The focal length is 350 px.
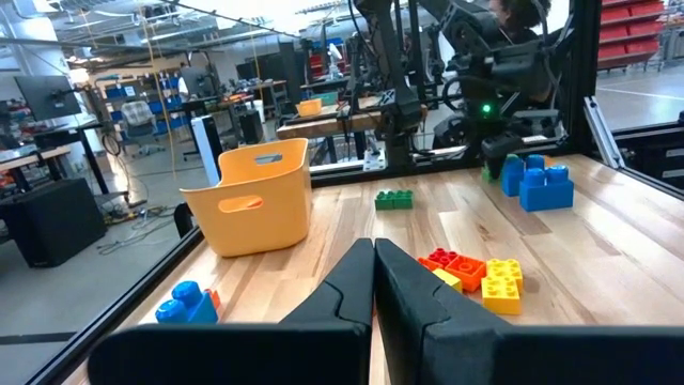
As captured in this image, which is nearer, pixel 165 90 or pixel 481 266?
pixel 481 266

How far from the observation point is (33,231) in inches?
100.37

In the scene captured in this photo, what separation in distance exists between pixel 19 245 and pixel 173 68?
2.634m

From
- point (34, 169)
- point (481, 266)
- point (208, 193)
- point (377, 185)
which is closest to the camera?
point (481, 266)

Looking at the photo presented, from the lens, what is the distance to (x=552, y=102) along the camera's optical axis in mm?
725

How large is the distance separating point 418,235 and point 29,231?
320.9 centimetres

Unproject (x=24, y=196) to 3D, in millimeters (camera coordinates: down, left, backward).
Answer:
(5, 2410, -2576)

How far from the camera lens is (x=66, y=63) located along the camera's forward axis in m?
4.013

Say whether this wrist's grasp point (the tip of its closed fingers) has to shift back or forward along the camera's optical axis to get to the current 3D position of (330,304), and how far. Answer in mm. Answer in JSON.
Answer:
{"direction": "back", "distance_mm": 45}

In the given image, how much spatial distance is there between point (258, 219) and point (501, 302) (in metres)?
0.327

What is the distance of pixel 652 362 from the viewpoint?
0.117 ft

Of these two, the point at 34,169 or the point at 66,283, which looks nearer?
the point at 66,283

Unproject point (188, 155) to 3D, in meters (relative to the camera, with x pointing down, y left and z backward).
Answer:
(-0.514, 2.005, -4.439)

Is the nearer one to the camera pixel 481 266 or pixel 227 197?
pixel 481 266

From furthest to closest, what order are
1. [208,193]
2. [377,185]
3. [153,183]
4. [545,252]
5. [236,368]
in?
[153,183] → [377,185] → [208,193] → [545,252] → [236,368]

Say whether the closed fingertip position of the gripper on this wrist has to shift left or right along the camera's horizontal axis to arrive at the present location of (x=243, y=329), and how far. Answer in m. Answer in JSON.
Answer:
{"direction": "left", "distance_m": 0.020}

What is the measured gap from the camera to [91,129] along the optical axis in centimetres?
359.8

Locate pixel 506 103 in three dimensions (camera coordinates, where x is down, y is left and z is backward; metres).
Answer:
(-0.159, -0.278, -0.593)

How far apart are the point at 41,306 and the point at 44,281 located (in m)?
0.418

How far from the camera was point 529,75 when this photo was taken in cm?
49.4

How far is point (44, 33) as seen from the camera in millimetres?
3962

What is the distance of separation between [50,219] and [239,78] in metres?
2.617

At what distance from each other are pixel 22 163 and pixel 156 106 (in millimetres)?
1912

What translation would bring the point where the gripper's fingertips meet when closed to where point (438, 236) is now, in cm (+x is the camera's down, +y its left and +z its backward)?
(3.9, -12.3, -37.8)

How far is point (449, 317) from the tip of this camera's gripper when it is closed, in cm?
5.0

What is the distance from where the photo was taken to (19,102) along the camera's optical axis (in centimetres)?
315.4

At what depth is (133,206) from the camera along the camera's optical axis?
3.558 metres
